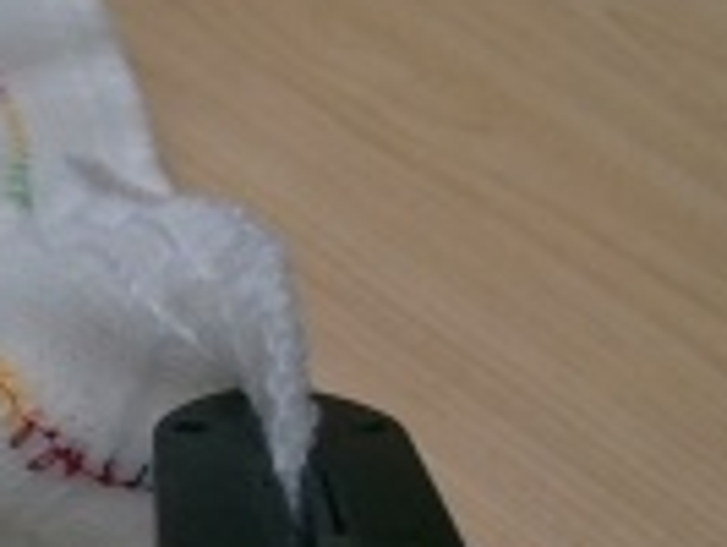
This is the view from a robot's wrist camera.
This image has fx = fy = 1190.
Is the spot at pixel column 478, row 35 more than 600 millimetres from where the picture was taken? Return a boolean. False
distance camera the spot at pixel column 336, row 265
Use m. Looks like 0.237 metres.
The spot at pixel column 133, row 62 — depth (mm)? Approximately 264 millimetres.
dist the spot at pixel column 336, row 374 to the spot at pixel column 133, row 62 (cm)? They're about 9.2 centimetres apart.
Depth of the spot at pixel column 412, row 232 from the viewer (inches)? I'd say 9.7 inches.
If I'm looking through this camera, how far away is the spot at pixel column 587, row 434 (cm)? Looks like 22.2 centimetres.
